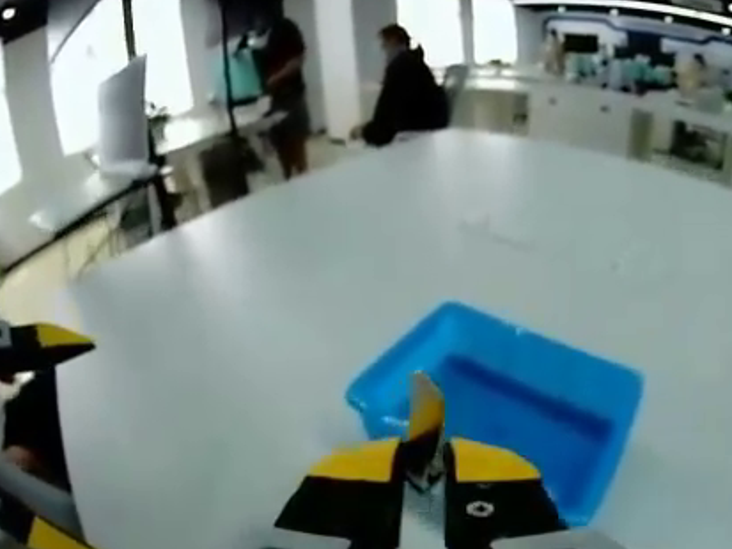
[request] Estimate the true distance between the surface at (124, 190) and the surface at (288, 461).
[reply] 24.4 inches
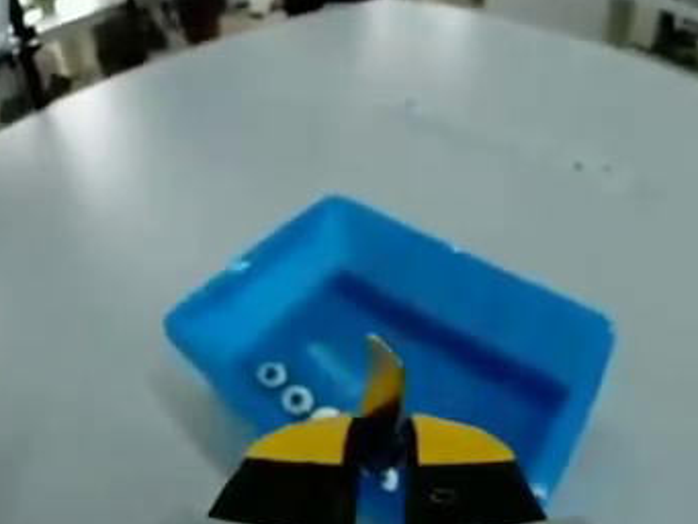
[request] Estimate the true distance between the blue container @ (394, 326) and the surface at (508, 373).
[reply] 2.7 inches
